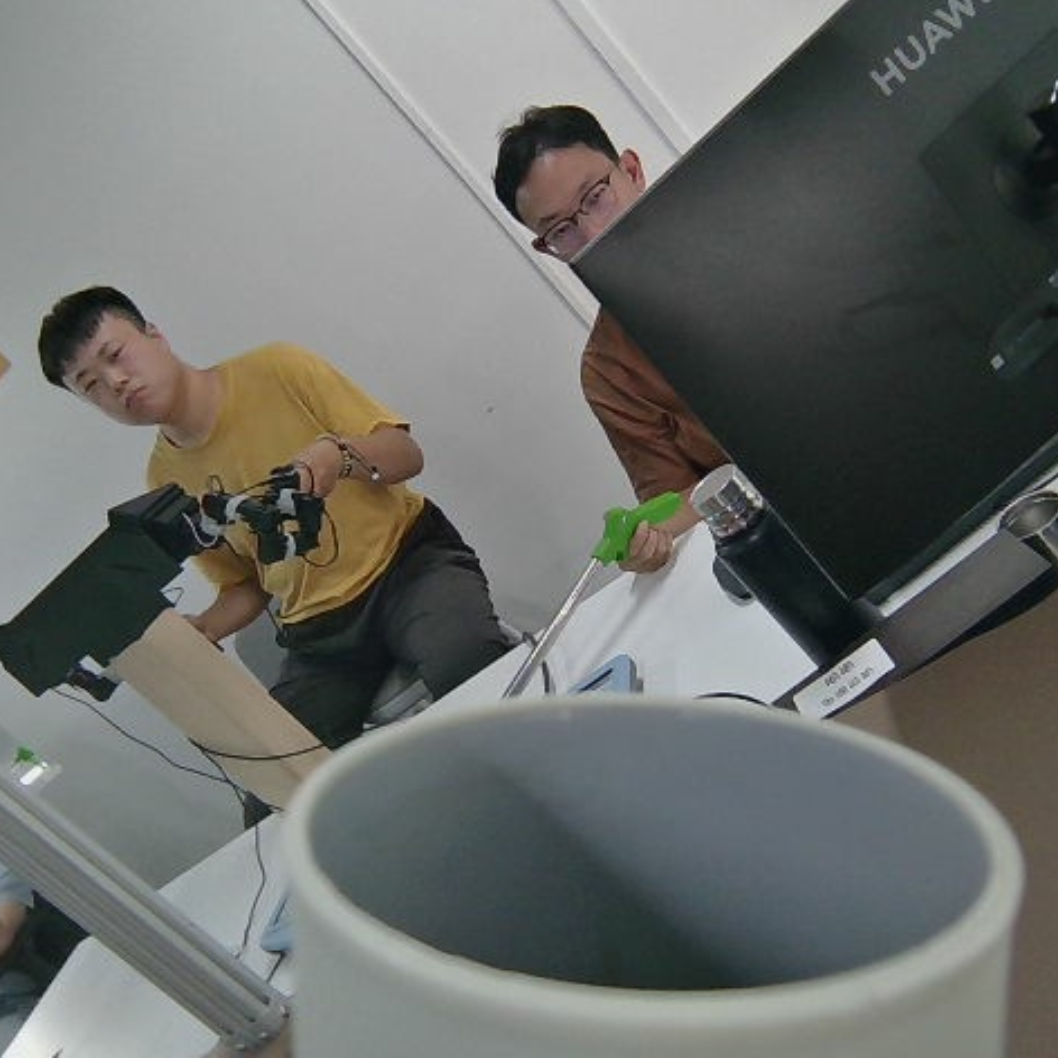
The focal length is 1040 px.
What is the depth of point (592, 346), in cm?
168.9
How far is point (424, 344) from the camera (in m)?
2.670
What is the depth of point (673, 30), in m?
2.280
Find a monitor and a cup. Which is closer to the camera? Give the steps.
Monitor: pixel (861, 274), depth ≈ 66.8 cm
Cup: pixel (588, 877), depth ≈ 15.8 cm
Compare the depths: 15.8 < 66.8
Answer: cup
